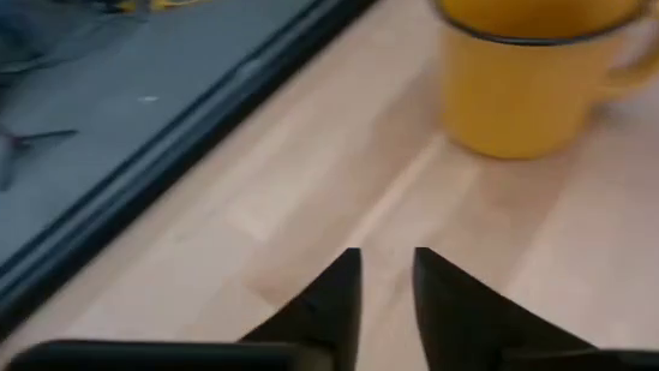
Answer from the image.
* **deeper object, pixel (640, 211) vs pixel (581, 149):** pixel (581, 149)
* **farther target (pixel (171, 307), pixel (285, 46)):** pixel (285, 46)
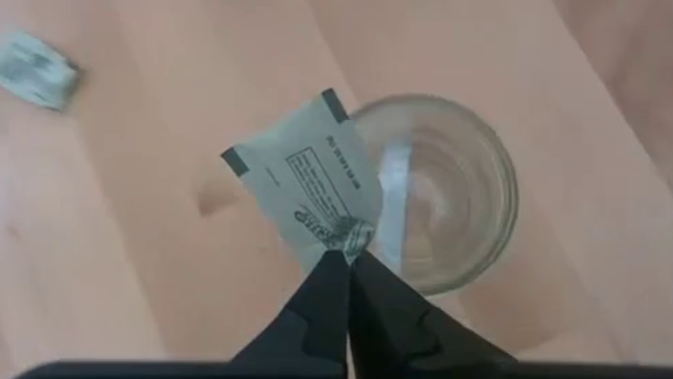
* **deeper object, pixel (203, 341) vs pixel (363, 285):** pixel (203, 341)
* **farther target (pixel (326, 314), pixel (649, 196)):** pixel (649, 196)
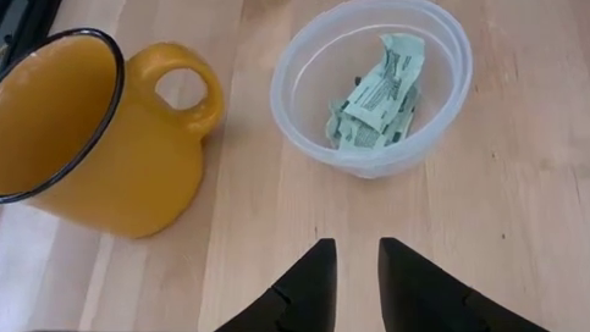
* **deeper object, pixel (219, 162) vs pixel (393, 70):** pixel (219, 162)
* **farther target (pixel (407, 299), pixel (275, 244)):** pixel (275, 244)
